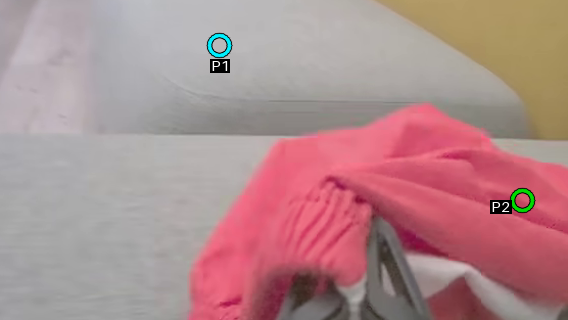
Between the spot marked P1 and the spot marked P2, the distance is 486 millimeters.
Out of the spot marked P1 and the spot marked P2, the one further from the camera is the spot marked P1.
